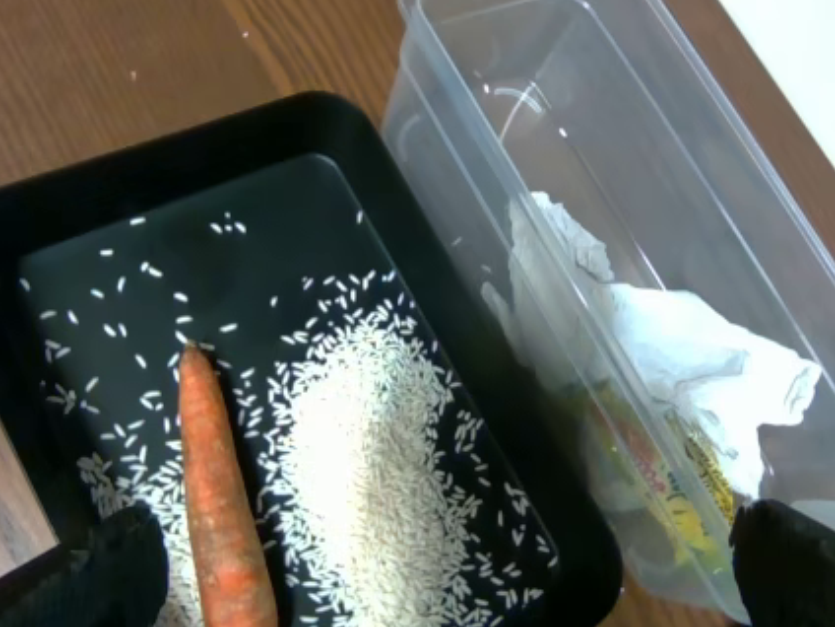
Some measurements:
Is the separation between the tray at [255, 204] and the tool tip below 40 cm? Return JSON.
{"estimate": true}
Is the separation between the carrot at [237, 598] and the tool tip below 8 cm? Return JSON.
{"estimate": false}
